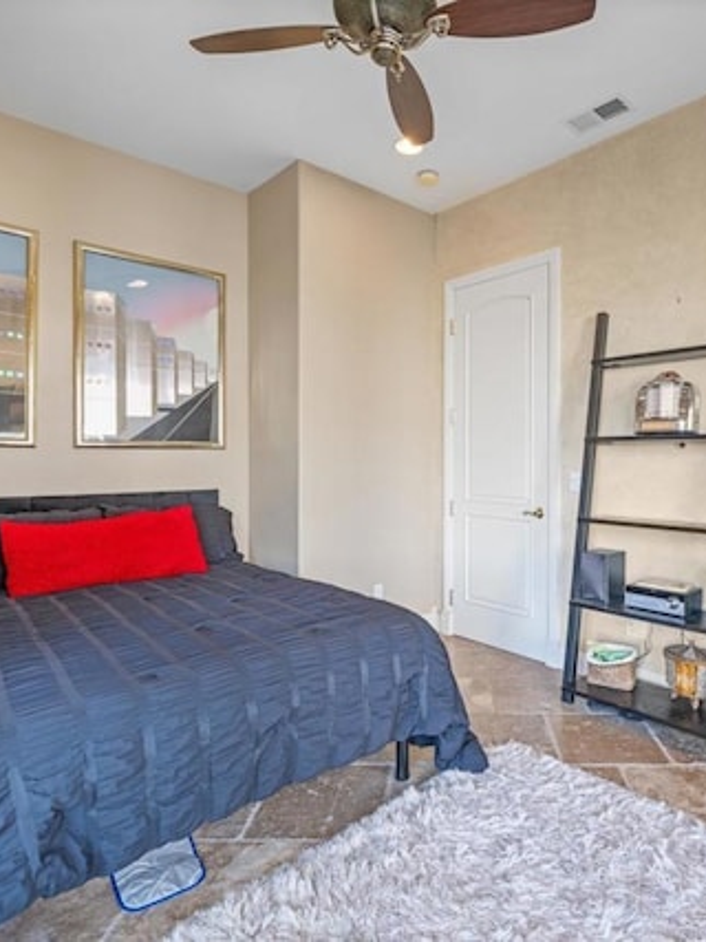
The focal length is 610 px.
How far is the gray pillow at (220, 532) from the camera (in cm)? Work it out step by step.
Edges: (208, 501), (224, 562)
True size ≈ 34.5 cm
Size in the image = √((224 - 208)² + (562 - 501)²) = 63 px
Distance = focal length × true size / size in the image = 610 × 34.5 / 63 = 334.0 cm
